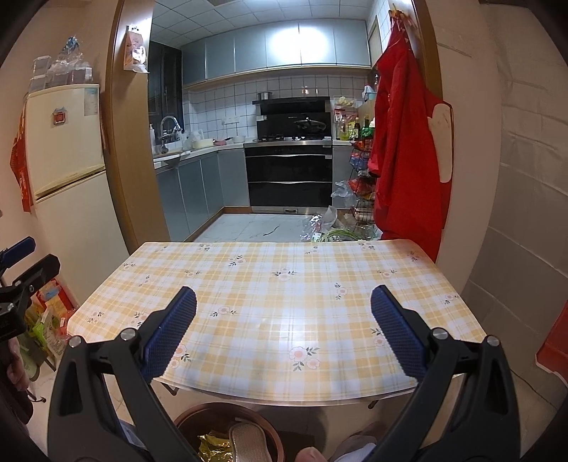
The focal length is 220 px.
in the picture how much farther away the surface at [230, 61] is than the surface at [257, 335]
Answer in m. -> 1.50 meters
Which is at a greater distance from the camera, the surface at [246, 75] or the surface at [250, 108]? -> the surface at [250, 108]
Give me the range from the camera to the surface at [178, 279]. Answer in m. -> 0.64 meters
